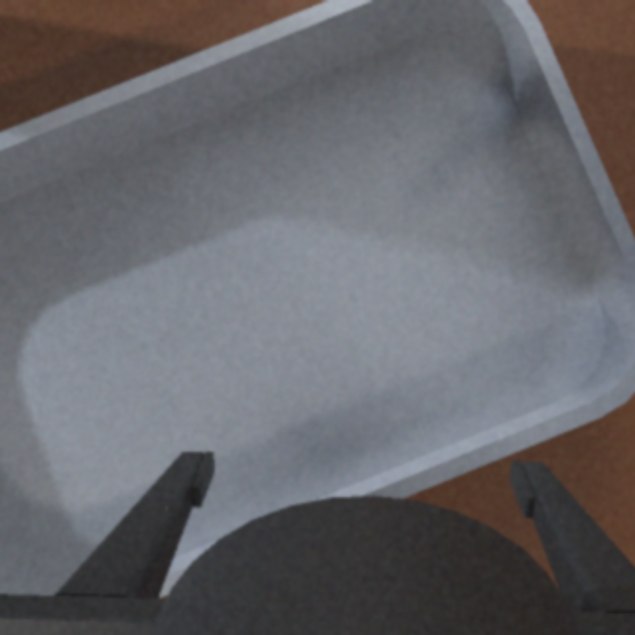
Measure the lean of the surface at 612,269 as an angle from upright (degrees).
about 0°
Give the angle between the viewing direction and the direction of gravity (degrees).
about 7°
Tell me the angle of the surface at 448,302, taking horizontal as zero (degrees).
about 0°
